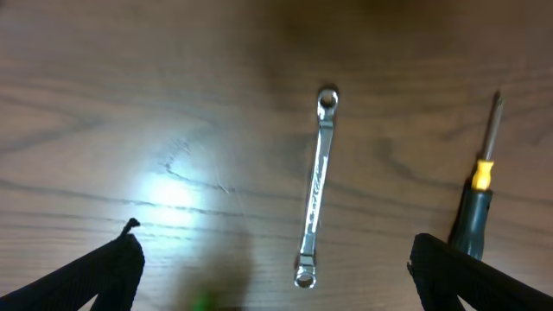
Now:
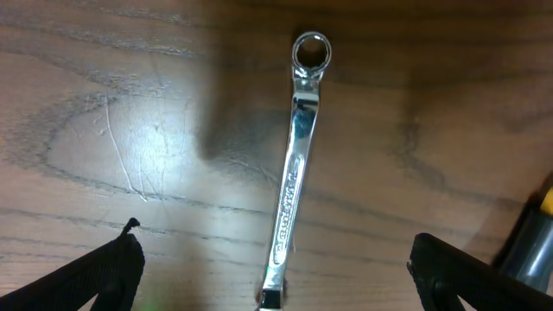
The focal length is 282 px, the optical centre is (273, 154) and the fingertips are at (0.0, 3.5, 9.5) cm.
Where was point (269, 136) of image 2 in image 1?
[305, 148]
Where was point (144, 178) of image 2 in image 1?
[229, 178]
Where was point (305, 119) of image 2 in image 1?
[325, 137]
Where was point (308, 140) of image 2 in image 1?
[328, 149]
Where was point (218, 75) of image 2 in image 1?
[273, 115]
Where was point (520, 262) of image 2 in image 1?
[465, 223]
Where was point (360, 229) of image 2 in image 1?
[361, 208]
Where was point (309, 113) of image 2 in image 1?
[328, 134]
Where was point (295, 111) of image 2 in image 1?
[320, 133]
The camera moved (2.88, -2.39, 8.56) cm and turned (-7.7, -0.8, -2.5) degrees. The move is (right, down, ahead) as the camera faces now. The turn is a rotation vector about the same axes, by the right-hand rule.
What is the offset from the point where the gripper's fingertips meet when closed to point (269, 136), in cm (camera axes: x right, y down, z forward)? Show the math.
Same point in image 1: (305, 148)
Lens distortion: small
Without the rotation = (305, 148) rotated by (7.7, 0.8, 2.5) degrees = (310, 111)
Parallax in x = 310 - 269 = 41 px
Pixels from centre = 310 - 273 = 37 px
Depth = (focal length * move right - pixels from centre * move ahead) / parallax = (282 * 2.88 - 37 * 8.56) / 41 = (812.16 - 316.72) / 41 = 495.44 / 41 = 12.1 cm
Right of the camera = (x - centre x) * depth / focal length = (269 - 273) * 12.1 / 282 = -0.2 cm
Down from the camera = (y - centre y) * depth / focal length = (136 - 154) * 12.1 / 282 = -0.8 cm
Offset = (right, down, depth) - fingertips = (-0.2, -0.8, 12.1) - (0.0, 3.5, 9.5) = (-0.2, -4.3, 2.6) cm
If I closed now, would that point be between the fingertips? no
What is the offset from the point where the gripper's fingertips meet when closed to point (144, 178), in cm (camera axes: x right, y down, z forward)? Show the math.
Same point in image 1: (229, 178)
Lens distortion: small
Without the rotation = (229, 178) rotated by (7.7, 0.8, 2.5) degrees = (233, 138)
Parallax in x = 233 - 144 = 89 px
Pixels from centre = 233 - 273 = -40 px
Depth = (focal length * move right - pixels from centre * move ahead) / parallax = (282 * 2.88 - (-40) * 8.56) / 89 = (812.16 - (-342.4)) / 89 = 1154.56 / 89 = 13.0 cm
Right of the camera = (x - centre x) * depth / focal length = (144 - 273) * 13.0 / 282 = -5.9 cm
Down from the camera = (y - centre y) * depth / focal length = (178 - 154) * 13.0 / 282 = 1.1 cm
Offset = (right, down, depth) - fingertips = (-5.9, 1.1, 13.0) - (0.0, 3.5, 9.5) = (-5.9, -2.4, 3.5) cm
If I closed now, would that point be between the fingertips? no
